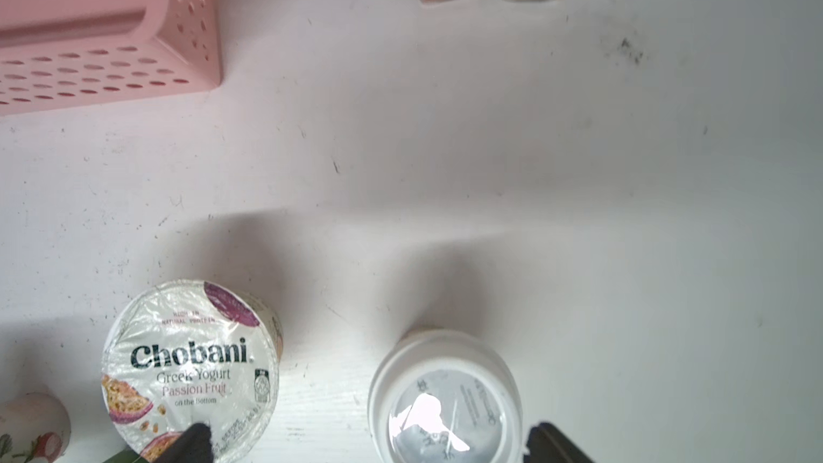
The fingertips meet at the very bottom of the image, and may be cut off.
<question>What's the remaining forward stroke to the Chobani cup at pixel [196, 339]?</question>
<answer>3.4 inches more.</answer>
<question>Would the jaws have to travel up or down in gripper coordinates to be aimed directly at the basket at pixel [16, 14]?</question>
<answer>To aim directly at the basket at pixel [16, 14], the end effector must shift, in its own frame, up.</answer>
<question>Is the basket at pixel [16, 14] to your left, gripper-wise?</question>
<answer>yes</answer>
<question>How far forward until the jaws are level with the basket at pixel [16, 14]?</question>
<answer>About 8.7 inches along the axis.</answer>
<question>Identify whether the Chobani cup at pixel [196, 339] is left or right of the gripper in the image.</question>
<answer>Left, I think.</answer>
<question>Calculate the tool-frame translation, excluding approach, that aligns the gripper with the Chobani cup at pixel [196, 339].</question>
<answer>It's 3.6 inches to the left and 1.7 inches down in the gripper's frame.</answer>
